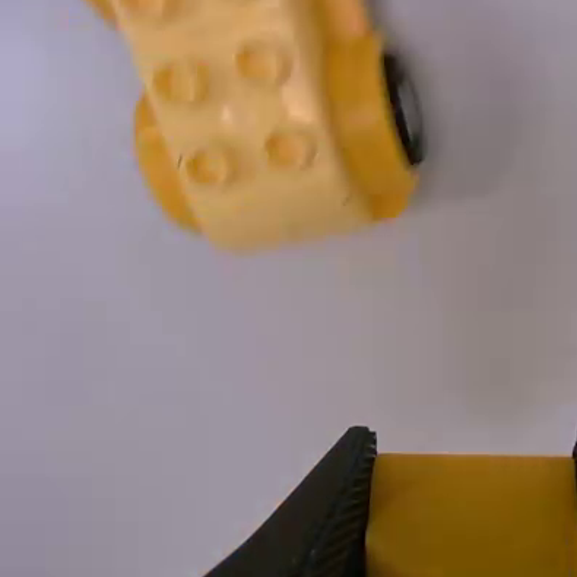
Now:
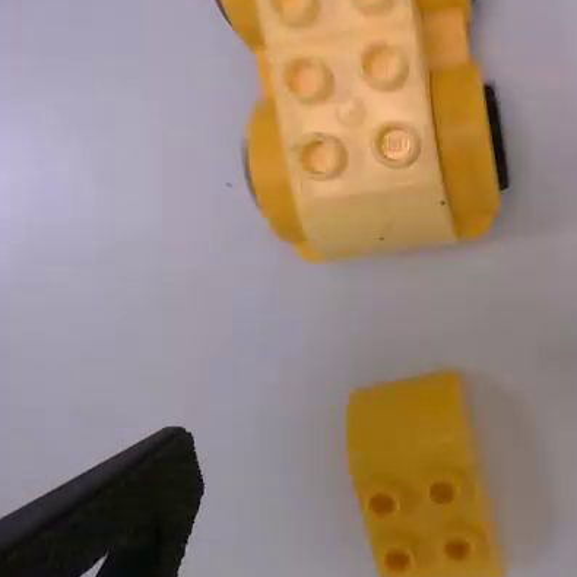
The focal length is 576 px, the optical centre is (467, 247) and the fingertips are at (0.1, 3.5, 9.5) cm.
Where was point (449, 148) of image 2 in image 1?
[348, 134]
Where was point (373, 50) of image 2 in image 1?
[246, 48]
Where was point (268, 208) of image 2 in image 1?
[166, 202]
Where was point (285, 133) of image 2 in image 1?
[168, 142]
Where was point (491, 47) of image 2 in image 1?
[394, 0]
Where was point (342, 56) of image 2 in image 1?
[214, 55]
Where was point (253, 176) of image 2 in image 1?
[146, 175]
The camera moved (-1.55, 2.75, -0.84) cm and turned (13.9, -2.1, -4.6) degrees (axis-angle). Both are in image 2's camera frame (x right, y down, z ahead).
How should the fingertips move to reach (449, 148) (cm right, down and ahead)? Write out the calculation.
Match in image 1: (348, 134)
Lens distortion: small
With the camera's turn undone = (348, 134) rotated by (-13.9, 2.1, 4.6) degrees = (376, 267)
Disparity in y = 267 - 148 = 119 px
Pixels from centre = 267 - 247 = 20 px
Depth = (focal length * move down - pixels from centre * move ahead) / disparity = (576 * 2.75 - 20 * (-0.84)) / 119 = (1584 - (-16.8)) / 119 = 1600.8 / 119 = 13.5 cm
Right of the camera = (x - centre x) * depth / focal length = (449 - 467) * 13.5 / 576 = -0.4 cm
Down from the camera = (y - centre y) * depth / focal length = (148 - 247) * 13.5 / 576 = -2.3 cm
Offset = (right, down, depth) - fingertips = (-0.4, -2.3, 13.5) - (0.1, 3.5, 9.5) = (-0.5, -5.8, 4.0) cm
If I closed now, would that point be between the fingertips? no
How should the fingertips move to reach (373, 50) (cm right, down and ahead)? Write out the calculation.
Match in image 1: (246, 48)
Lens distortion: small
With the camera's turn undone = (246, 48) rotated by (-13.9, 2.1, 4.6) degrees = (291, 182)
Disparity in y = 182 - 50 = 132 px
Pixels from centre = 182 - 247 = -65 px
Depth = (focal length * move down - pixels from centre * move ahead) / disparity = (576 * 2.75 - (-65) * (-0.84)) / 132 = (1584 - 54.6) / 132 = 1529.4 / 132 = 11.6 cm
Right of the camera = (x - centre x) * depth / focal length = (373 - 467) * 11.6 / 576 = -1.9 cm
Down from the camera = (y - centre y) * depth / focal length = (50 - 247) * 11.6 / 576 = -4.0 cm
Offset = (right, down, depth) - fingertips = (-1.9, -4.0, 11.6) - (0.1, 3.5, 9.5) = (-2.0, -7.5, 2.1) cm
If I closed now, would that point be between the fingertips? no
